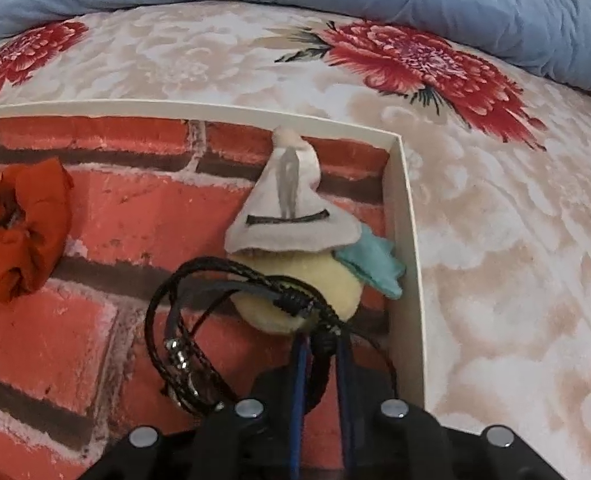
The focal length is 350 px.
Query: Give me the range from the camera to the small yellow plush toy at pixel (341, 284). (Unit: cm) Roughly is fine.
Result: 12 cm
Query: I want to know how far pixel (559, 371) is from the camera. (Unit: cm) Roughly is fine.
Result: 13 cm
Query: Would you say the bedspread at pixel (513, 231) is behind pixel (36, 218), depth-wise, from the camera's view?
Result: yes
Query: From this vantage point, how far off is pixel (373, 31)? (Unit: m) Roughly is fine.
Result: 0.39 m
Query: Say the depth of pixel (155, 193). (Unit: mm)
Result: 184 mm
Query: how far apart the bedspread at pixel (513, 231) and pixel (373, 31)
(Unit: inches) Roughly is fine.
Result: 13 in
